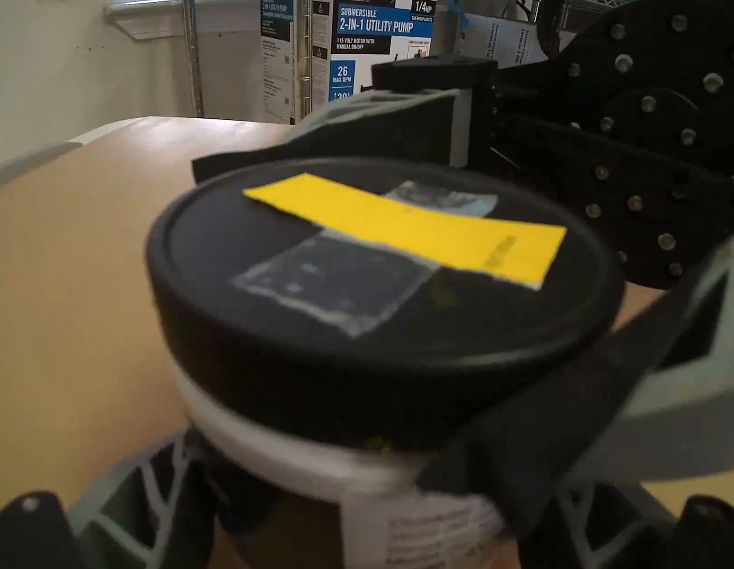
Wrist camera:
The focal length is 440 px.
How much farther into the scene does the spot at pixel (52,148) lie than the spot at pixel (142,260)?
Options: 119 mm | 59 mm
=> 119 mm
Is it the spot at pixel (596,153) or the spot at pixel (651,538) that's farther from the camera?
Options: the spot at pixel (596,153) | the spot at pixel (651,538)
=> the spot at pixel (596,153)
Hey, which is nearer the camera, the spot at pixel (295,402) or the spot at pixel (430,156)?
Options: the spot at pixel (295,402) | the spot at pixel (430,156)
=> the spot at pixel (295,402)
Estimate the camera's range to the spot at pixel (517,88).
Options: 135 mm | 292 mm | 630 mm
=> 135 mm
How far from the spot at pixel (295,402) is the spot at pixel (52,148)?
Options: 391 mm | 770 mm | 198 mm
=> 391 mm
